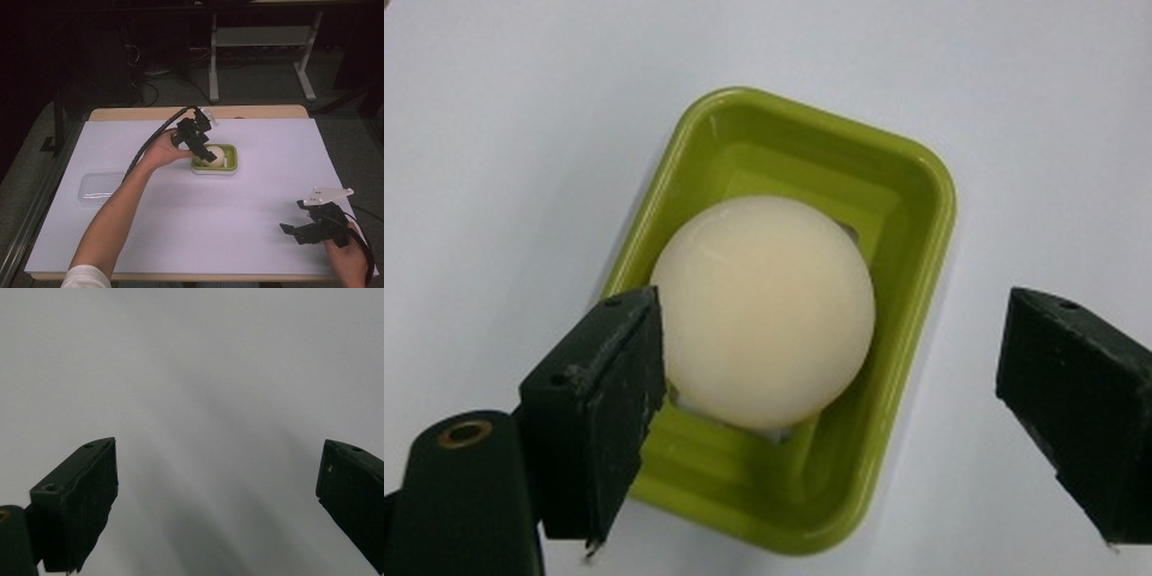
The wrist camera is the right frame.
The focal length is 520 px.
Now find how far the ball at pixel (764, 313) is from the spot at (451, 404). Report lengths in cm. The distance is about 11.9 cm.
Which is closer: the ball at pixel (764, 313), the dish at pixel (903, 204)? The closer one is the ball.
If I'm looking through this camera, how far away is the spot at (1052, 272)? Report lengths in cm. Roughly 19.0 cm.
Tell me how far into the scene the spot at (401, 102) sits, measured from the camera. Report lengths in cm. Around 20.8 cm.
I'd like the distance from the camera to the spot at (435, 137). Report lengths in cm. I'd say 20.4 cm.
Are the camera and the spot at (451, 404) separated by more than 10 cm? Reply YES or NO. YES
